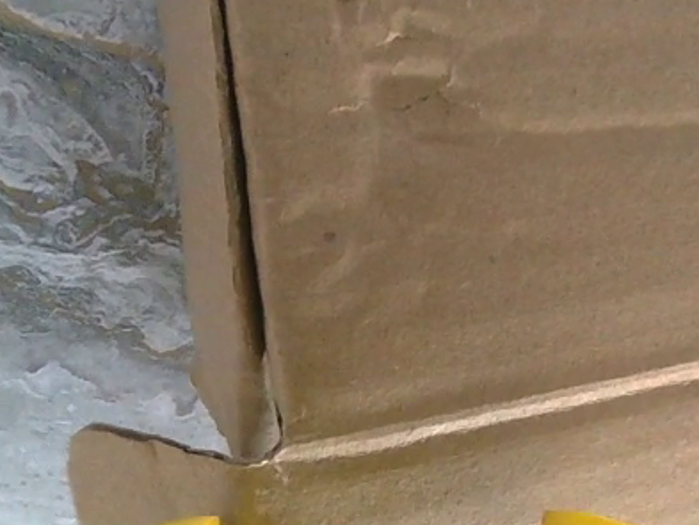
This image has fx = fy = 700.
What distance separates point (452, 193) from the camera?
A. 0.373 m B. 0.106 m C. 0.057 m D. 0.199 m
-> B.
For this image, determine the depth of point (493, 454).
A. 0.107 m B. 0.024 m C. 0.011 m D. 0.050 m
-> A.
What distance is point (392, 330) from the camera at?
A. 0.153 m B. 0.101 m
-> B.
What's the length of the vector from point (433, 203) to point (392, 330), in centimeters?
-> 2.0 cm
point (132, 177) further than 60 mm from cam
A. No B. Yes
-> B.
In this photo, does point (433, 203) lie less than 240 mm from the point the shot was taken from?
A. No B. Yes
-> B.
